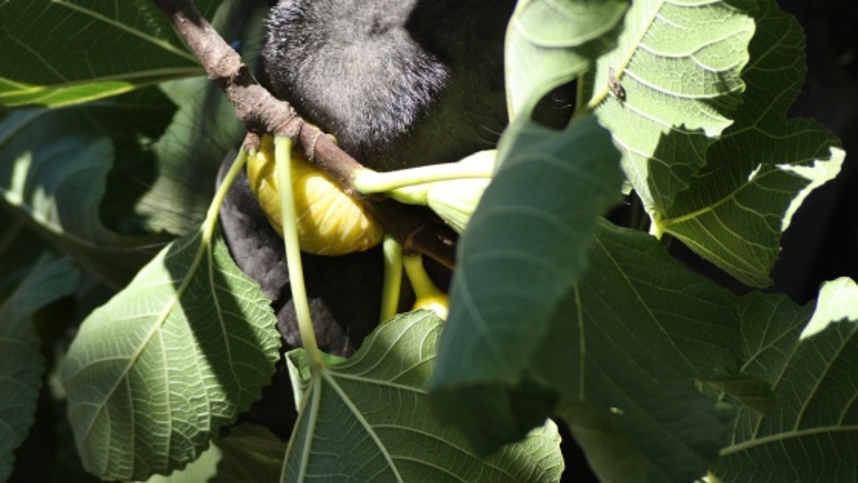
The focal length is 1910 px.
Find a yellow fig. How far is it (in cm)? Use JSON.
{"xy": [312, 206], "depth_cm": 61.7}
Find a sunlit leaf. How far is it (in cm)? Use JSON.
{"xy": [680, 45], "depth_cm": 55.9}
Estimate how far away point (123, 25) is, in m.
0.692
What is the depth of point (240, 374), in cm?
64.1
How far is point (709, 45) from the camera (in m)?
0.554
